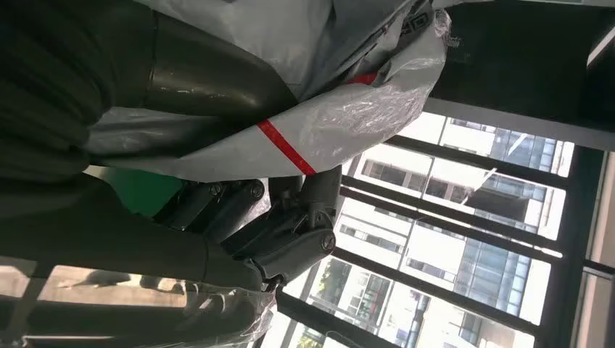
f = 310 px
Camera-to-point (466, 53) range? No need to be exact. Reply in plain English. 355 millimetres or so.
